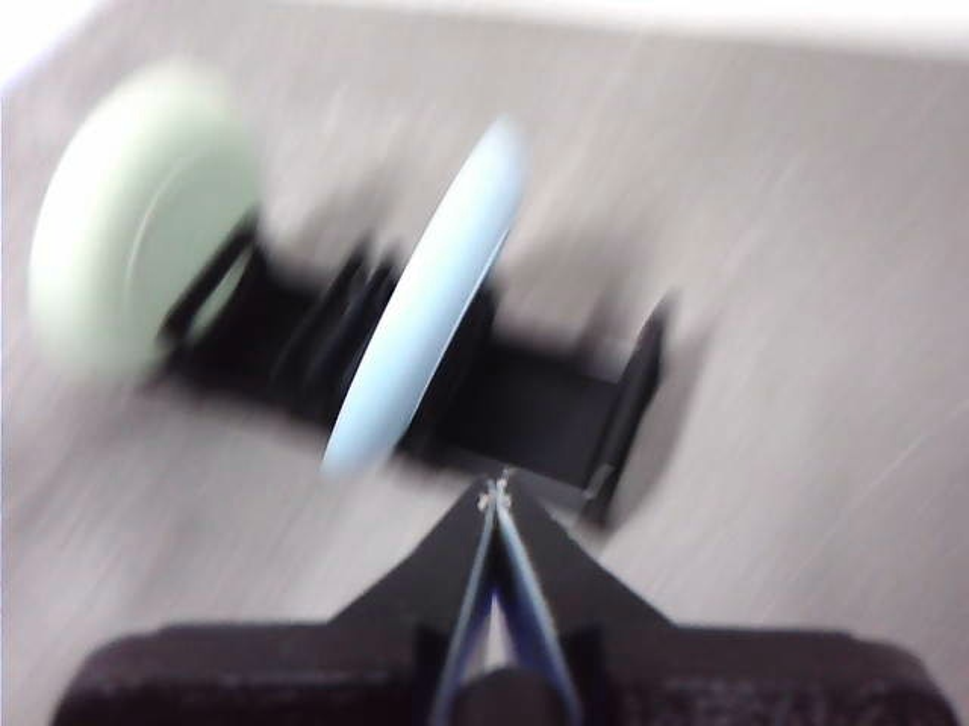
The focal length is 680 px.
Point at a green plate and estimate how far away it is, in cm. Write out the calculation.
Location: (138, 212)
Edges: (57, 167), (208, 261)
Apparent span = sqrt((208 - 57)^2 + (261 - 167)^2) = 178 px
Actual span ≈ 10.9 cm
Distance = focal length * actual span / apparent span = 680 * 10.9 / 178 = 41.6 cm
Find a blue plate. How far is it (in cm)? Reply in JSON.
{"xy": [426, 303], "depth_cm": 29.3}
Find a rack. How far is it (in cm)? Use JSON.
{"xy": [545, 410], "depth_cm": 44.7}
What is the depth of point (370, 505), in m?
0.43
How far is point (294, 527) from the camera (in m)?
0.43
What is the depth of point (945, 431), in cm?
40.0
